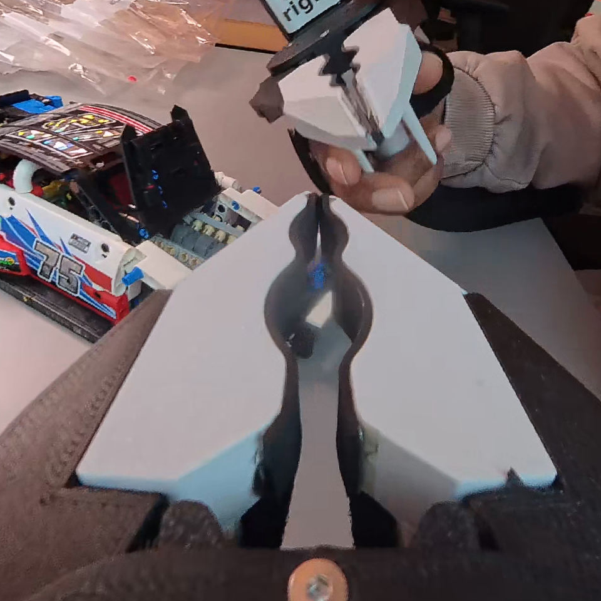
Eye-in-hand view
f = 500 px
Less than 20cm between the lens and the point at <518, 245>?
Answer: no
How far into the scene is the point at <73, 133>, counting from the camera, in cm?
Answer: 26.5cm
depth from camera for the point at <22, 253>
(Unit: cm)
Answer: 26.4cm
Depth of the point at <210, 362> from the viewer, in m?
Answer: 0.083m
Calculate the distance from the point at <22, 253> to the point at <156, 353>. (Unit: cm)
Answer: 21.8cm
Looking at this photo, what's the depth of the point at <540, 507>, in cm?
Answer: 6.4cm
